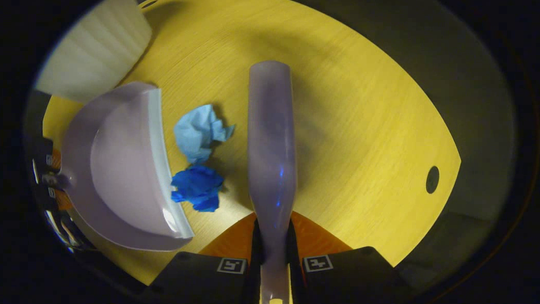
What's the 3D distance the spot at pixel (x=170, y=244) to the broom located at (x=269, y=147)?
21.7 cm
What is the distance between the spot at pixel (x=136, y=164) and the spot at pixel (x=133, y=147), measured point to point?
2.5 cm
Give me the depth of the broom located at (x=269, y=147).
9.2 cm
How far does the spot at pixel (x=284, y=248) sit from the spot at pixel (x=144, y=174)?
19.1 cm
Distance of the spot at pixel (x=136, y=164) from the lens?
16.4 cm
